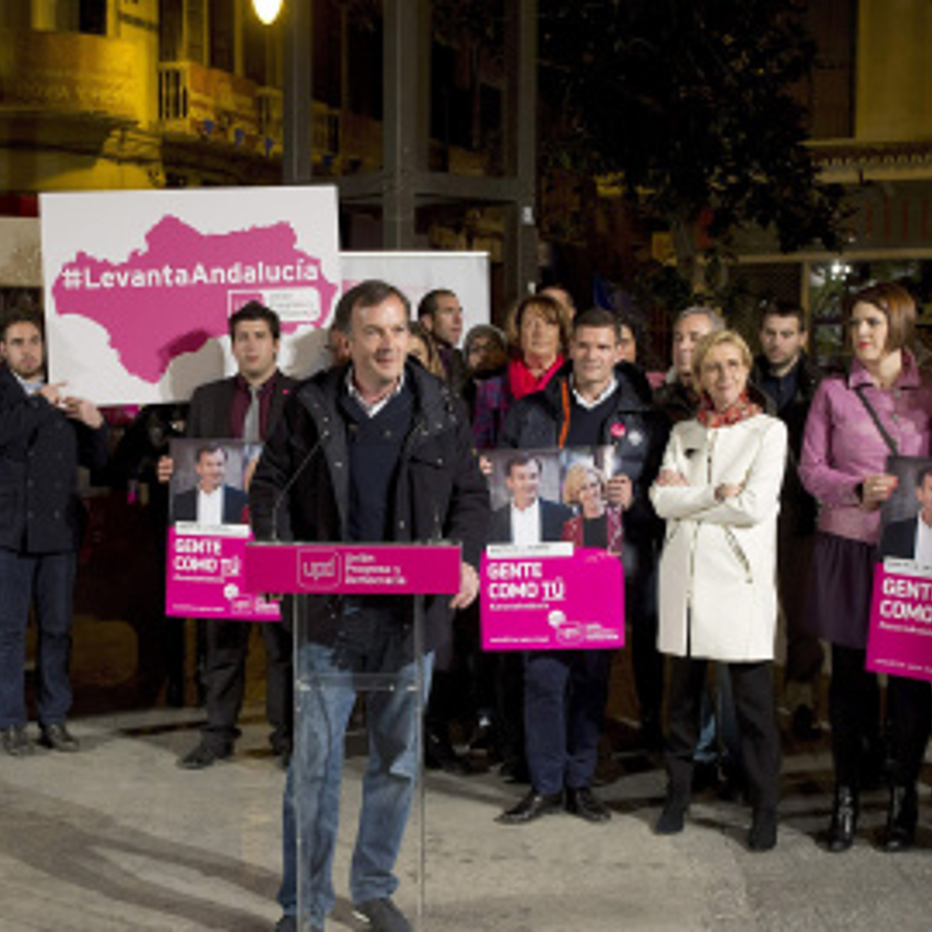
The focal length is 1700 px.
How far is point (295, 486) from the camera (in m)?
5.11
